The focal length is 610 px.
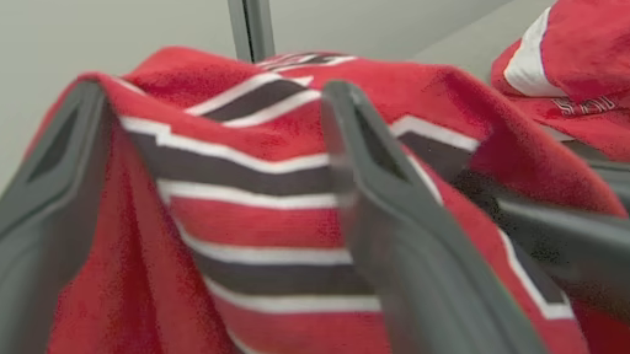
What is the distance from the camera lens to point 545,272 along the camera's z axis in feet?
0.431

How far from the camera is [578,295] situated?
134 millimetres

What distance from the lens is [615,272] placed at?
0.418 ft

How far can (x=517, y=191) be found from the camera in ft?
0.441

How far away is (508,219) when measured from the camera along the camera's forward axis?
13.2 centimetres

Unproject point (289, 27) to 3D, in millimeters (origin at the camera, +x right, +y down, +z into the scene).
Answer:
(-36, -226, 899)

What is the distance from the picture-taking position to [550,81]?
1.715 ft

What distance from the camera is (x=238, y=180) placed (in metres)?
0.105

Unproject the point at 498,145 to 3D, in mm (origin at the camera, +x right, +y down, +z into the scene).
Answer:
(38, -7, 131)

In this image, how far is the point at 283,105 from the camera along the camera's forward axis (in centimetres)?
11.3

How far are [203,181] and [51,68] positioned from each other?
0.623 meters

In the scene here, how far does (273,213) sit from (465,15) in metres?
1.209

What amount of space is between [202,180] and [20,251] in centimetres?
3.7

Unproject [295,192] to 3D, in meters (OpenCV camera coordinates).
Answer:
(-0.003, 0.002, 0.105)

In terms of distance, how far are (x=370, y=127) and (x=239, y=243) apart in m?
0.030

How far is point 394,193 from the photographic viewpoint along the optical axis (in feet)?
0.274
